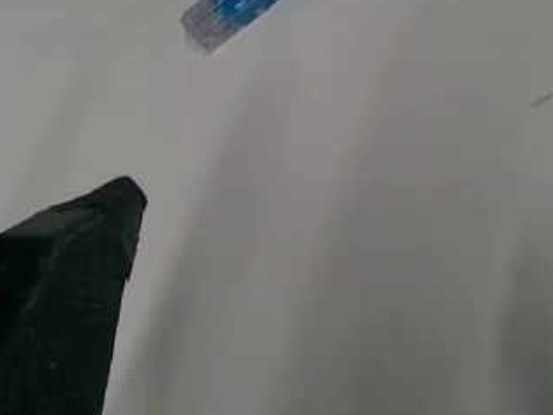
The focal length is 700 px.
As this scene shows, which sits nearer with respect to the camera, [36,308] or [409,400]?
[36,308]

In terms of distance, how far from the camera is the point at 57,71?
0.196 m

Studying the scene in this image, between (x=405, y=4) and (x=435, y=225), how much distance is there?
6.3cm

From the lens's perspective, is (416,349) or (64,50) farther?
(64,50)

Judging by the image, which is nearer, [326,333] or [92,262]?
[92,262]

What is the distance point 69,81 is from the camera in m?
0.194

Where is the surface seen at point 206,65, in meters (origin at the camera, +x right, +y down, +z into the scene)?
(-0.019, -0.039, 0.188)

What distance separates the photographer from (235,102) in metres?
0.182

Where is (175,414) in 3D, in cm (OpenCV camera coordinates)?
(-2.2, 4.5, 15.7)

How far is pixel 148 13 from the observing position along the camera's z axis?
0.197 meters

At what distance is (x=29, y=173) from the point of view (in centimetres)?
18.6

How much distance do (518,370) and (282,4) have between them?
112 millimetres

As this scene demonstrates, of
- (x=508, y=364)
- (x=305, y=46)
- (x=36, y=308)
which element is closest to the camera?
(x=36, y=308)

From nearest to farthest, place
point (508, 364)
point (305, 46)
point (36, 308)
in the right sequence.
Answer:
point (36, 308) → point (508, 364) → point (305, 46)

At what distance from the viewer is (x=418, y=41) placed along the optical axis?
179mm

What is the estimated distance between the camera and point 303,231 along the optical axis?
0.548 ft

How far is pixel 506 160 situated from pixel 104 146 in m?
0.102

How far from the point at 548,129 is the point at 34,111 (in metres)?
0.135

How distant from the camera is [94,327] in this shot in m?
0.088

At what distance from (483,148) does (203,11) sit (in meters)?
0.083

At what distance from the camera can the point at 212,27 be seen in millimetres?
187

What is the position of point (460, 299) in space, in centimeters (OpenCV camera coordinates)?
(4.1, 2.0, 15.4)
